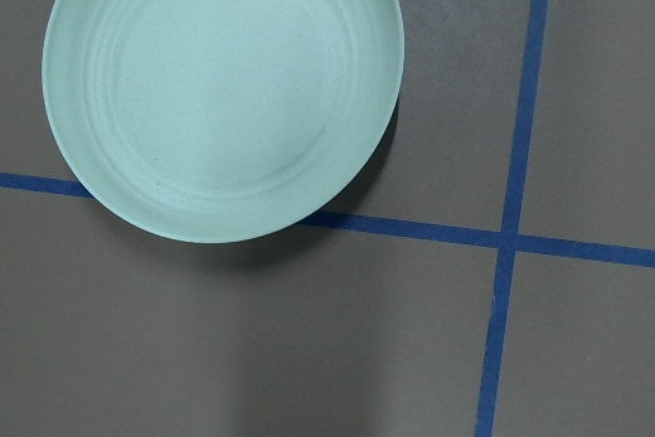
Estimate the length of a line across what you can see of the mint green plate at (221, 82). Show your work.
Actual span ≈ 22.3 cm
Opposite edges: (44, 95), (397, 95)
Span in pixels = 397 − 44 = 353 px
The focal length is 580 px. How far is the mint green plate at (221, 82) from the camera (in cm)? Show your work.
Distance from the camera = focal length × actual span ÷ span in pixels = 580 × 22.3 ÷ 353 = 36.6 cm
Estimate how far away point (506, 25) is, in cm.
35.7
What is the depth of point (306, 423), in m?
0.366
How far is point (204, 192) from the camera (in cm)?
37.6
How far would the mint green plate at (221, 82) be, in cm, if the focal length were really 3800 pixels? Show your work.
Distance from the camera = focal length × actual span ÷ span in pixels = 3800 × 22.3 ÷ 353 = 240.1 cm
